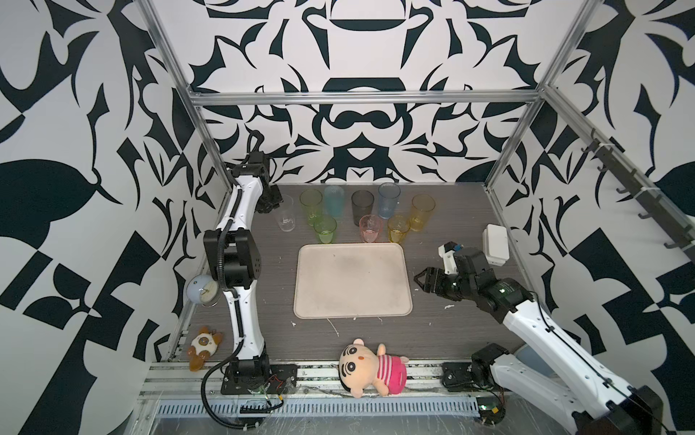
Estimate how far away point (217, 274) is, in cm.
58.0
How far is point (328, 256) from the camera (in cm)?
100.5
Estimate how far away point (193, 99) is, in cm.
95.6
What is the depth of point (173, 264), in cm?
89.7
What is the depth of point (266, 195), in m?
0.821
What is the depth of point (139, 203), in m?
0.745
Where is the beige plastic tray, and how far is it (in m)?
(351, 280), 0.941 m
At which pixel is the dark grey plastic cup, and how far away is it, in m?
(362, 201), 1.015 m
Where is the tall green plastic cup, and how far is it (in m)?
(311, 200), 1.001 m
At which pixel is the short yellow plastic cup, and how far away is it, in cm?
(398, 226), 104.6 cm
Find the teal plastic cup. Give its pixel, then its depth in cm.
(334, 195), 110.3 cm
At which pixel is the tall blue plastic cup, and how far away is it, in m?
(388, 192), 1.043 m
